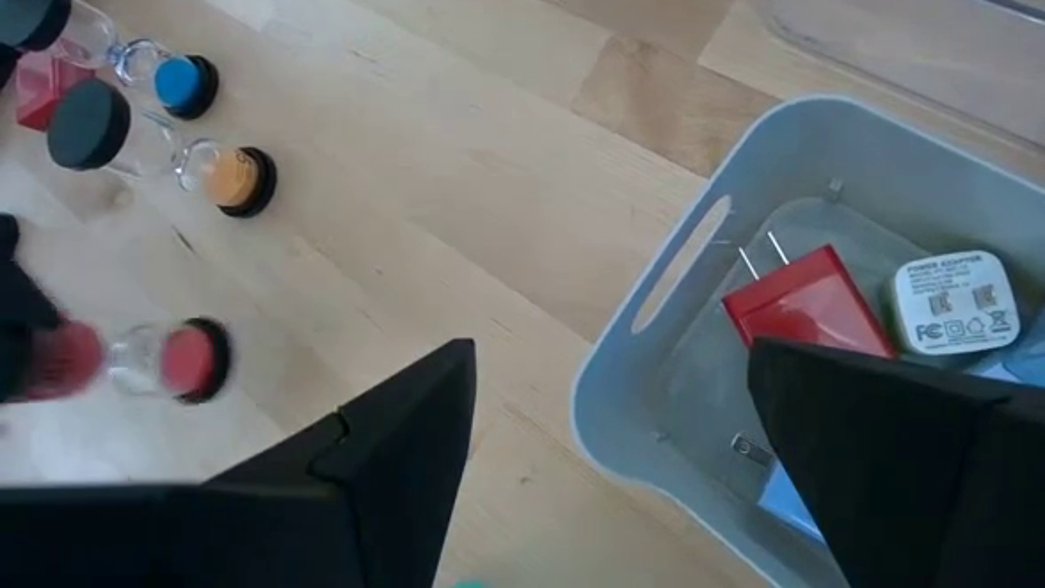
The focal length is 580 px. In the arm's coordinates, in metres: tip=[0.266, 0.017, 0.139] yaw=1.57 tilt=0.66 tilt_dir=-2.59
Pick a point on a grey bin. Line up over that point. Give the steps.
Grey bin: at (676, 306)
Spot straight below the gripper: (723, 371)
Gap right in the picture: about -0.013 m
Gap up in the picture: about 0.025 m
Picture right, in the arm's axes = (cos(yaw), sin(yaw)) = (cos(1.57), sin(1.57)) = (0.001, 1.000)
Picture up, in the arm's axes = (-sin(yaw), cos(yaw)) = (-1.000, 0.001)
Move = gap right * picture right + gap up * picture up = -0.013 * (0.001, 1.000) + 0.025 * (-1.000, 0.001) = (-0.025, -0.013) m
New position = tip + move = (0.266, 0.017) + (-0.025, -0.013) = (0.241, 0.004) m
Length of the move = sqrt((-0.025)^2 + (-0.013)^2) = 0.028 m
Lined up before moving (within 0.02 m)? 0.028 >= 0.02, so no
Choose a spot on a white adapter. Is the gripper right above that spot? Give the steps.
White adapter: at (951, 297)
Spot straight below the gripper: (723, 371)
Gap right in the picture: about 0.079 m
Gap up in the picture: about 0.023 m
Picture right, in the arm's axes = (cos(yaw), sin(yaw)) = (cos(1.57), sin(1.57)) = (0.001, 1.000)
Picture up, in the arm's axes = (-sin(yaw), cos(yaw)) = (-1.000, 0.001)
Move = gap right * picture right + gap up * picture up = 0.079 * (0.001, 1.000) + 0.023 * (-1.000, 0.001) = (-0.023, 0.079) m
New position = tip + move = (0.266, 0.017) + (-0.023, 0.079) = (0.243, 0.096) m
Length of the move = sqrt((-0.023)^2 + 0.079^2) = 0.082 m
Lined up (within 0.02 m)? 0.082 >= 0.02, so no
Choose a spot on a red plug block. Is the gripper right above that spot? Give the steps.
Red plug block: at (809, 306)
Spot straight below the gripper: (723, 371)
Gap right in the picture: about 0.035 m
Gap up in the picture: about 0.023 m
Picture right, in the arm's axes = (cos(yaw), sin(yaw)) = (cos(1.57), sin(1.57)) = (0.001, 1.000)
Picture up, in the arm's axes = (-sin(yaw), cos(yaw)) = (-1.000, 0.001)
Move = gap right * picture right + gap up * picture up = 0.035 * (0.001, 1.000) + 0.023 * (-1.000, 0.001) = (-0.023, 0.035) m
New position = tip + move = (0.266, 0.017) + (-0.023, 0.035) = (0.243, 0.052) m
Length of the move = sqrt((-0.023)^2 + 0.035^2) = 0.042 m
Lined up (within 0.02 m)? 0.042 >= 0.02, so no
